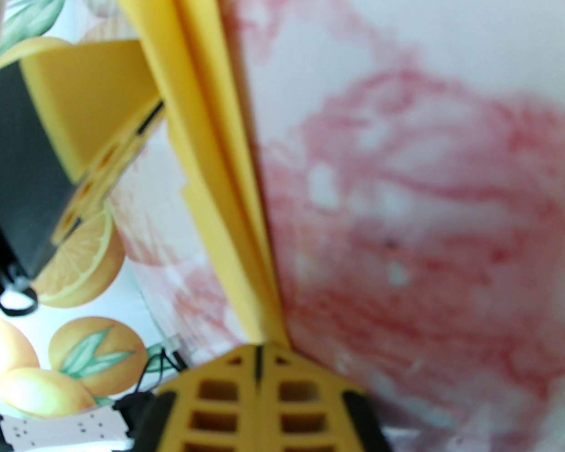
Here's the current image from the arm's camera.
3D distance between point <298, 314> and point <79, 410>:
861 millimeters
depth offset point <113, 410> relative to point <182, 215>:
180 millimeters
greater camera distance (point <459, 131>, point <272, 213>):
point <272, 213>
point <79, 410> or point <298, 314> in front:
point <298, 314>
range to point <91, 273>:
543 millimeters
Euclidean distance point <91, 273> to point <272, 213>:
631 millimeters
